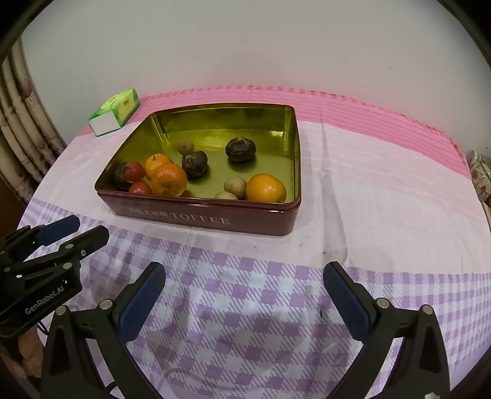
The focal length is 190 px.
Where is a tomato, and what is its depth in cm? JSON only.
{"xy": [135, 172], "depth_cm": 20.2}
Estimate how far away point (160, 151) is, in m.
0.28
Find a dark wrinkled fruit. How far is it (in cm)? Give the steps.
Position in the image: (241, 149)
Opposite edges: (225, 149), (256, 149)
Size in the image = 256 - 225 = 31 px
True size ≈ 3.9 cm
Distance = focal length · true size / size in the image = 190 · 3.9 / 31 = 23.9 cm
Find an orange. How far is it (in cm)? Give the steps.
Position in the image: (263, 187)
Opposite edges: (246, 186), (285, 188)
Size in the image = √((285 - 246)² + (188 - 186)²) = 39 px
True size ≈ 3.8 cm
Distance = focal length · true size / size in the image = 190 · 3.8 / 39 = 18.5 cm
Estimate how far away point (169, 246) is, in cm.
18.5
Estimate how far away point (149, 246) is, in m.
0.19
